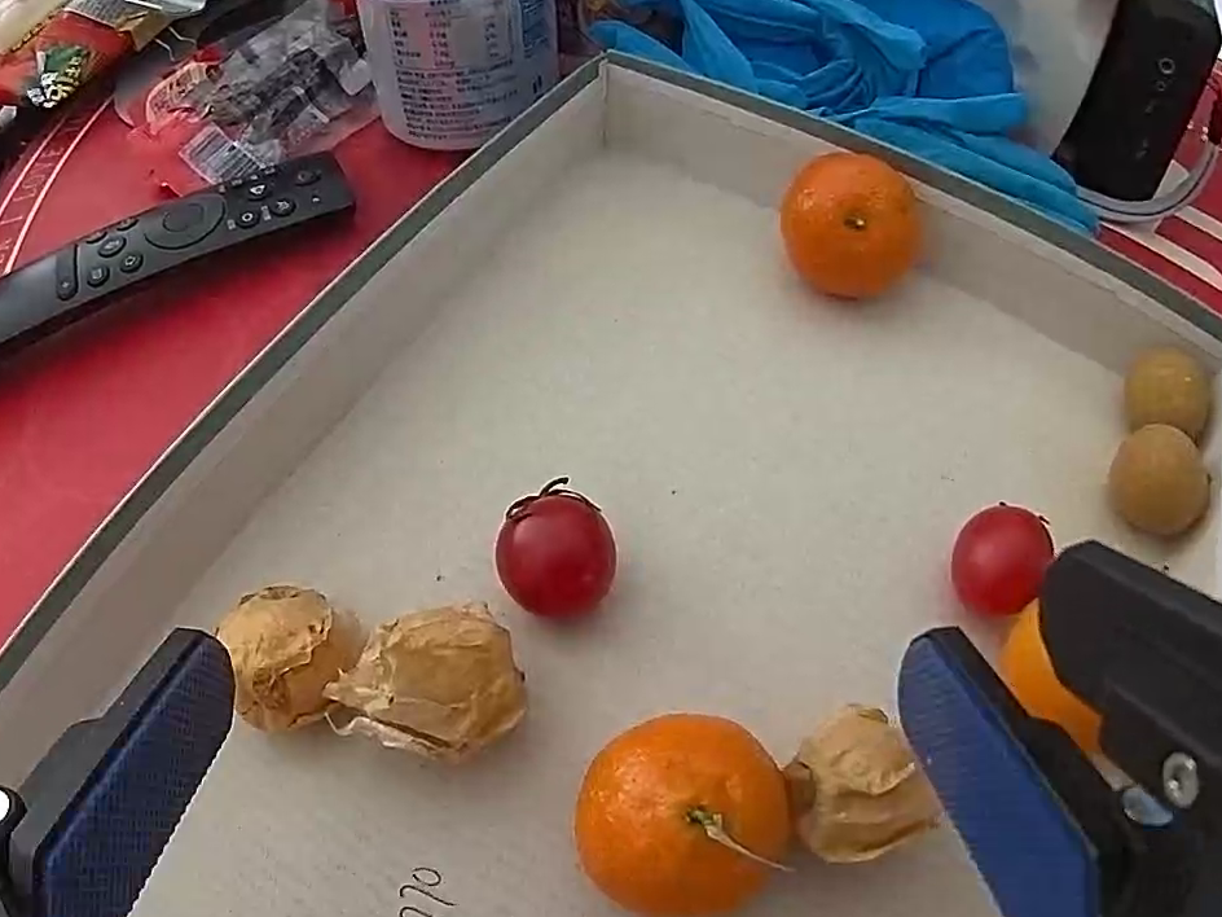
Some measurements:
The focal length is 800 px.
As the camera sees it, on which side, left or right, is the cherry tomato at (555, 557) free to be touched without a sideways swipe also catching the papery husked fruit at (857, 784)?
Left.

If a cloth is pulled across the picture starting from the right edge, which gets covered first: the cherry tomato at (555, 557) or the papery husked fruit at (857, 784)?
The papery husked fruit.

If a horizontal line sweeps up the photo from its bottom edge, which would it touch first, the cherry tomato at (555, 557) or the papery husked fruit at (857, 784)?
The papery husked fruit.

